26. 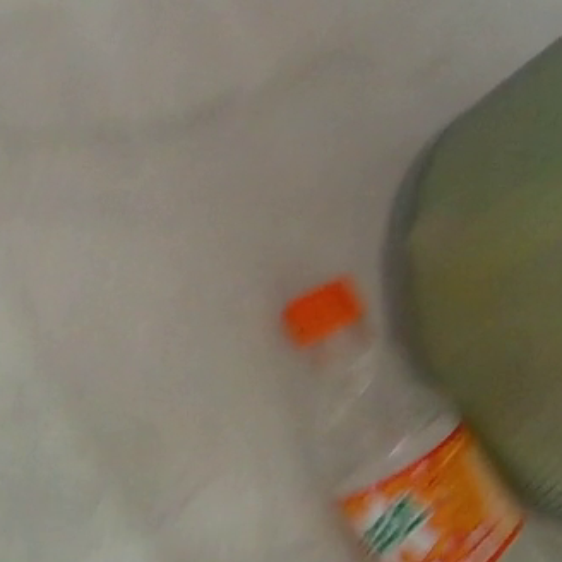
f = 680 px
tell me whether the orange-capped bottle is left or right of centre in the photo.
right
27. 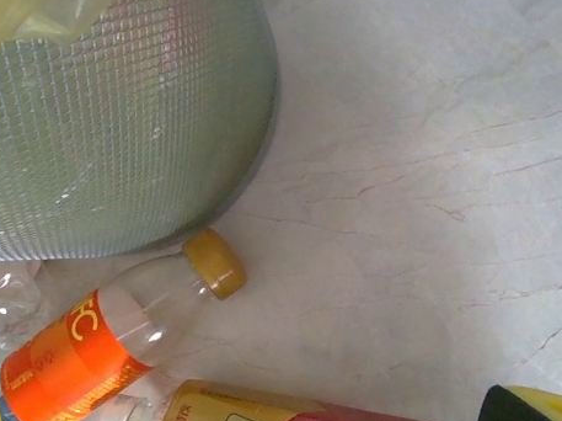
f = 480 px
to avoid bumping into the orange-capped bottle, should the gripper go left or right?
right
